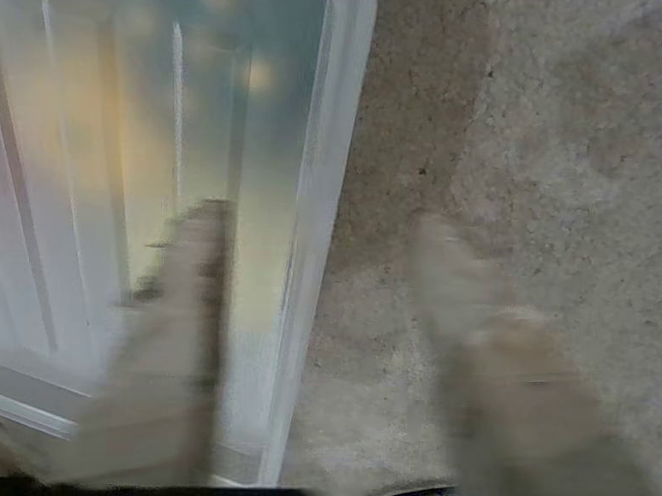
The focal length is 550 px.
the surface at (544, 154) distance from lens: 19 cm
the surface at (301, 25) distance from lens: 17 cm
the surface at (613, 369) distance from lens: 23 cm
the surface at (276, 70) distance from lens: 18 cm
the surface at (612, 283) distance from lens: 21 cm
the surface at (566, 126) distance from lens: 18 cm
